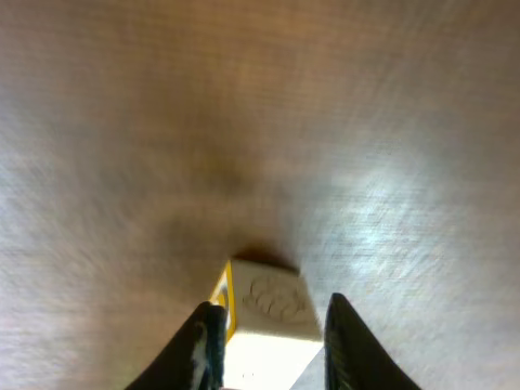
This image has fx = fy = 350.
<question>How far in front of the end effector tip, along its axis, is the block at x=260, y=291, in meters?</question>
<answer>0.02 meters</answer>
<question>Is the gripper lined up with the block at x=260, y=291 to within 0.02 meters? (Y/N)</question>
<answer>Y</answer>
